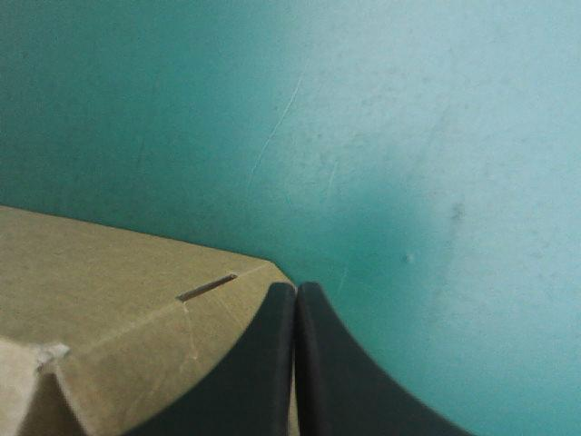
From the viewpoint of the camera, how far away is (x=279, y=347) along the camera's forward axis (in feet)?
0.282

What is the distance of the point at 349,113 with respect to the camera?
0.261 metres

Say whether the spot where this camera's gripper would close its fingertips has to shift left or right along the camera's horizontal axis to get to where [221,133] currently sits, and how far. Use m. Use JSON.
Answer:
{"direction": "left", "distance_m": 0.043}

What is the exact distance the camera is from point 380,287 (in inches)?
10.27

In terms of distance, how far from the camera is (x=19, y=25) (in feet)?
0.989

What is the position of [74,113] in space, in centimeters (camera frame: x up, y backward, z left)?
(5.5, -29.6, 14.0)

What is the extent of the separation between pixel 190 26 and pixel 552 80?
0.209 meters

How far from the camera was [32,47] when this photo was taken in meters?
0.300

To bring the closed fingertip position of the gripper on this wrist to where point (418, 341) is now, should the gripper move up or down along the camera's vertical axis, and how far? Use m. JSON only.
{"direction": "down", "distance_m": 0.050}

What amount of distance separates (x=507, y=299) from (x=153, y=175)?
0.220 metres

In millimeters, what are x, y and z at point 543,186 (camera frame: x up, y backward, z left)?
(5, -242, -136)

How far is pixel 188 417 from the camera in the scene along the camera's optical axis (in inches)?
2.45

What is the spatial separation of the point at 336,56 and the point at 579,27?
0.419 ft

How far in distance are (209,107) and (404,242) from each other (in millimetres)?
143

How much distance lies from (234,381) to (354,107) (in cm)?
20.9

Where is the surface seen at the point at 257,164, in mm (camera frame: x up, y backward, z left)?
(20, -274, 20)

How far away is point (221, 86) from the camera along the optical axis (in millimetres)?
276

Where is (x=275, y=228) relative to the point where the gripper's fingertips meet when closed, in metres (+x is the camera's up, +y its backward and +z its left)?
(0.013, -0.150, 0.010)

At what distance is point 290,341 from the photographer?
0.305ft

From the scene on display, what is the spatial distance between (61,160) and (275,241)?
154mm

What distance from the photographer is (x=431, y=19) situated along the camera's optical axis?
0.251m

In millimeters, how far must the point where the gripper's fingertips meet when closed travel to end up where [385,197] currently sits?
150
